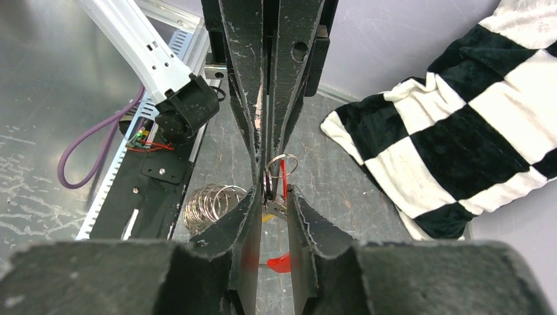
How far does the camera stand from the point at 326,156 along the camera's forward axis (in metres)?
0.648

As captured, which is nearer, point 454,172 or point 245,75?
point 245,75

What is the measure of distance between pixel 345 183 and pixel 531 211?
429mm

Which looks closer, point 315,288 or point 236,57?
point 315,288

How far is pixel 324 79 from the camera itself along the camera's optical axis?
78.1 centimetres

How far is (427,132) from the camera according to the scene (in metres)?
0.559

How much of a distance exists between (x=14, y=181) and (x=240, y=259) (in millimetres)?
518

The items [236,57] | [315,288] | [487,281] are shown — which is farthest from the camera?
[236,57]

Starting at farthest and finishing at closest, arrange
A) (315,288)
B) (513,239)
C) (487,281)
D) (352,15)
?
(513,239)
(352,15)
(315,288)
(487,281)

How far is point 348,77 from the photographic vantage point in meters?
0.761

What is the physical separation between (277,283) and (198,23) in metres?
0.590

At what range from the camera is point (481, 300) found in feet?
0.097

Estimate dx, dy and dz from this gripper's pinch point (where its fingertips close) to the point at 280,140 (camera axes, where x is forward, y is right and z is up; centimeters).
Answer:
(0.1, 0.4, 2.6)

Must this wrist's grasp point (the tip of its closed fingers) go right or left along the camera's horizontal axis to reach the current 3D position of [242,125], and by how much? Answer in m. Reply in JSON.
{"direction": "left", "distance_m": 0.021}

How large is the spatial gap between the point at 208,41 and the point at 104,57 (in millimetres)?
220

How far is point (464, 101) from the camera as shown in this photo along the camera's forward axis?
1.692ft

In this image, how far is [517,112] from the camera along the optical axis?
0.475 m

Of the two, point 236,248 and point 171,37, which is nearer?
point 236,248

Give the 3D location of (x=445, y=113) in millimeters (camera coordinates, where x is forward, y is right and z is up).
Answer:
(537, 319, 86)

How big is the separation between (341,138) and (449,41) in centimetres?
31.6

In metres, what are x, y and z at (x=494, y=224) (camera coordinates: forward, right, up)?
(0.706, 0.547, -0.165)

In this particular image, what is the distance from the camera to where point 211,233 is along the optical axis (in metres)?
0.084

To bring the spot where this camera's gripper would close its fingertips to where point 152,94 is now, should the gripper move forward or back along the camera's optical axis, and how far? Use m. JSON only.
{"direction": "forward", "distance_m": 0.254}

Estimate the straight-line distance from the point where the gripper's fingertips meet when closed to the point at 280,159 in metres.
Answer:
0.017

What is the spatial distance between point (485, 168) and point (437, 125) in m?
0.113

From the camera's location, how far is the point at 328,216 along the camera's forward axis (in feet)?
1.941

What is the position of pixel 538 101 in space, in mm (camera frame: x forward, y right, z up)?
(458, 424, 93)
